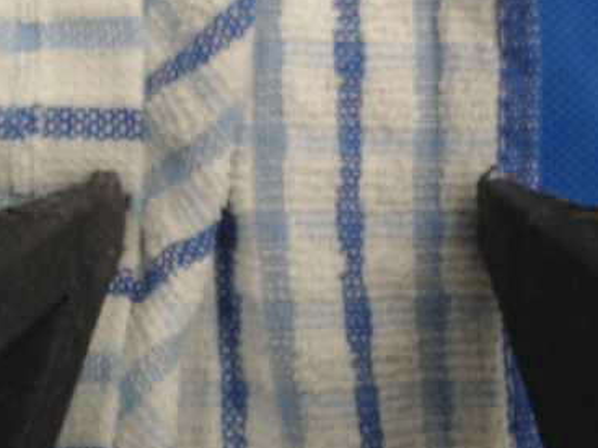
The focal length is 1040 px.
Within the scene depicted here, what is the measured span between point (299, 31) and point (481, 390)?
67mm

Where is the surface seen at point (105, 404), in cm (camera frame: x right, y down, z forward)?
(-3.1, 2.9, 16.9)

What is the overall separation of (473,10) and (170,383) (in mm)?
79

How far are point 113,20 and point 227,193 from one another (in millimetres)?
33

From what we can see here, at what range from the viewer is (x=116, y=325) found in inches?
6.63

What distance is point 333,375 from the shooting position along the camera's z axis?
0.572ft

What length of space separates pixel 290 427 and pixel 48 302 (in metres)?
0.059

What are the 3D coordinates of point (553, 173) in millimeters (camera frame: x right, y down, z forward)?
(44, -9, 178)

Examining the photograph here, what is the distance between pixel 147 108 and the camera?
165mm

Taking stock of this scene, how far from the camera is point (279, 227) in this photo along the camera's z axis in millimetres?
171

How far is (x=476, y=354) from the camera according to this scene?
0.176 metres

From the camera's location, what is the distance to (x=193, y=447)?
17.9 centimetres

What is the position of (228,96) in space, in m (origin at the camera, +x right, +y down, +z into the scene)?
(-0.011, -0.020, 0.164)

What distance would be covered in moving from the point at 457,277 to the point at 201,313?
0.144 feet

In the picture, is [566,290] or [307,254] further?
[307,254]

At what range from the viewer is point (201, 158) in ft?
0.544

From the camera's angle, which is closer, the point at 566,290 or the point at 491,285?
the point at 566,290

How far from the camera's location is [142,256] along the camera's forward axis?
6.68 inches

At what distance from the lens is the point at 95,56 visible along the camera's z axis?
16.3 centimetres
